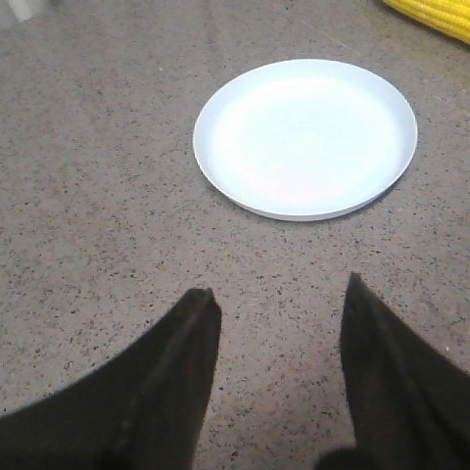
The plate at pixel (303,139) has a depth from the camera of 41.3 cm.
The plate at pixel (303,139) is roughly 18.2 cm across.
